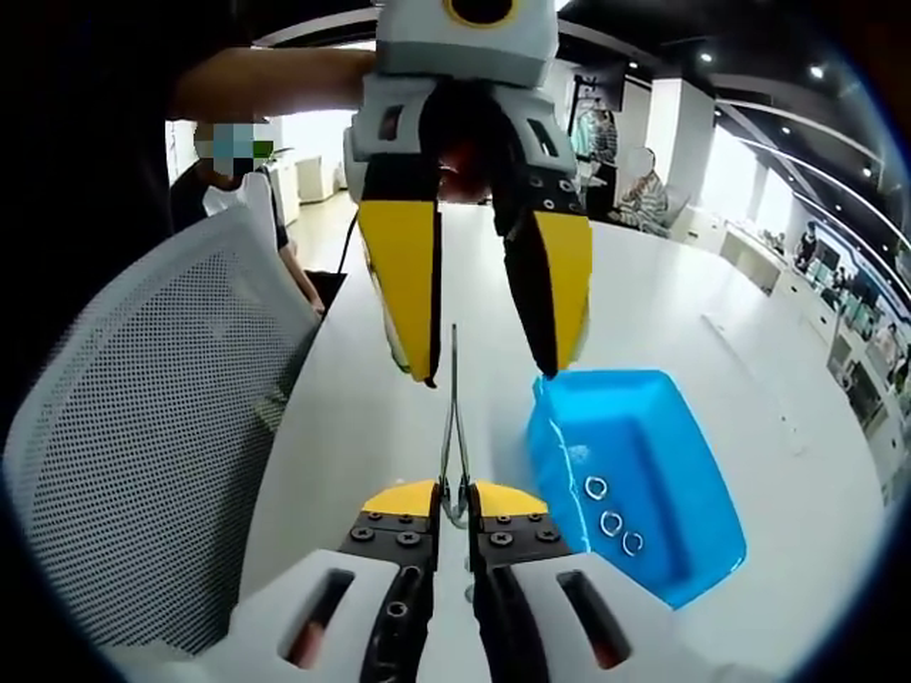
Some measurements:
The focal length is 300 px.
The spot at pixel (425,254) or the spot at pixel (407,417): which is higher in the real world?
spot at pixel (425,254)
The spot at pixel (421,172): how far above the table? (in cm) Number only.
17.6
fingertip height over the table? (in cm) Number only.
6.0
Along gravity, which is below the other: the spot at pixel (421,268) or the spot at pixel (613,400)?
spot at pixel (613,400)
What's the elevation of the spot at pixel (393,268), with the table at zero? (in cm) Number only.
15.4
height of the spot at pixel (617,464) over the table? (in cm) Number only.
0.0
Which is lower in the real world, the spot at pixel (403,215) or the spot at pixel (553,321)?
spot at pixel (553,321)
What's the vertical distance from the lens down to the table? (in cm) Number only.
18.8
